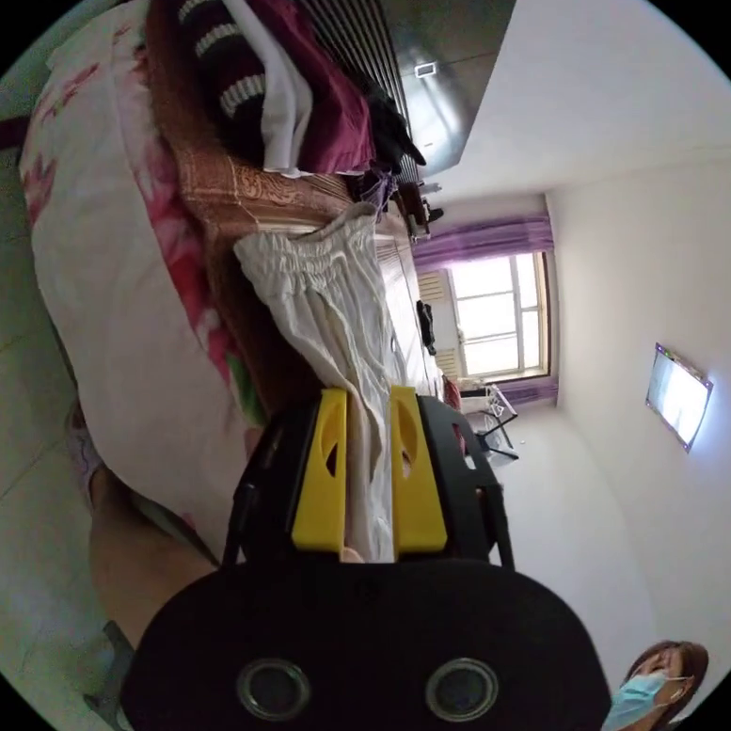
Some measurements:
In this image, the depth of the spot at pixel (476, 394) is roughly 5.159 m.
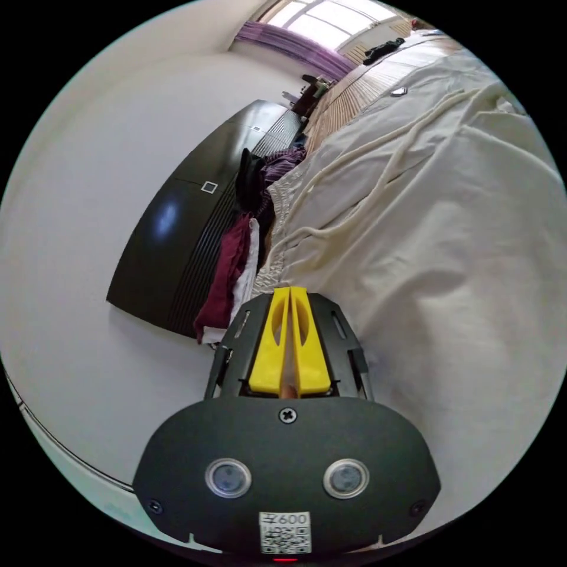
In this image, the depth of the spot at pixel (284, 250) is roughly 0.352 m.
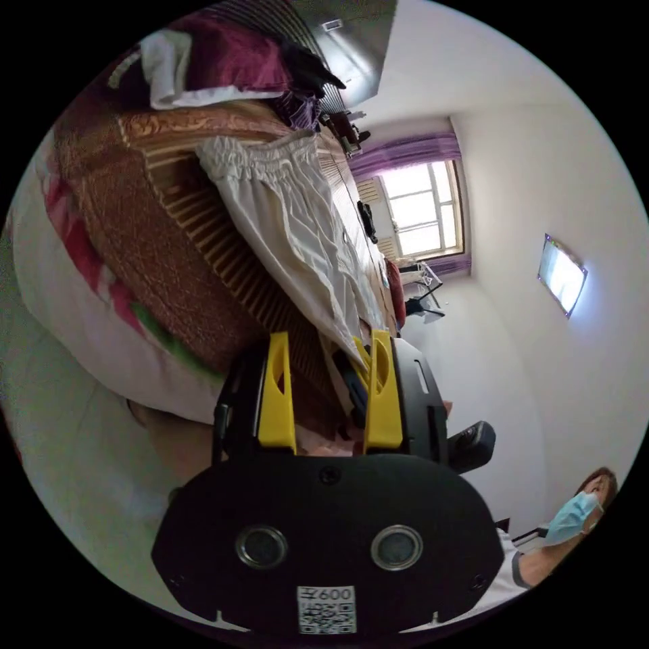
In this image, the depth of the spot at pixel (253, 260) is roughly 0.253 m.
